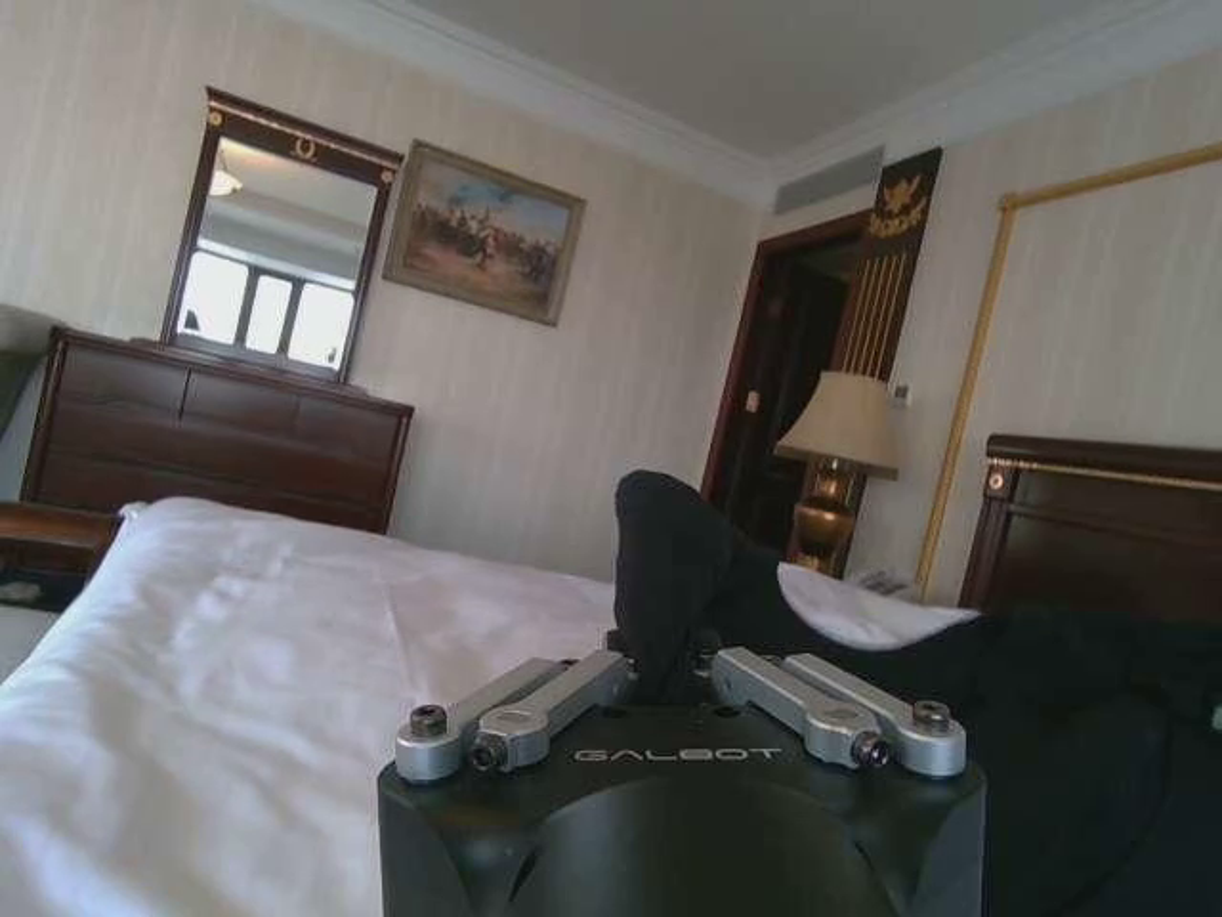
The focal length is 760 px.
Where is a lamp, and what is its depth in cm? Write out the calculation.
Location: (842, 428)
Endpoints: (794, 526), (885, 385)
Size in the image = sqrt((885 - 794)**2 + (526 - 385)**2) = 168 px
Real size ~ 57.4 cm
Depth = focal length * real size / size in the image = 760 * 57.4 / 168 = 259.7 cm
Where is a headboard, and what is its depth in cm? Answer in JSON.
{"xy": [1093, 526], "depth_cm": 197.7}
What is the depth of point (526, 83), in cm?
334.3
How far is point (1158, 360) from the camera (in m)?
1.945
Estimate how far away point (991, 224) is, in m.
2.528
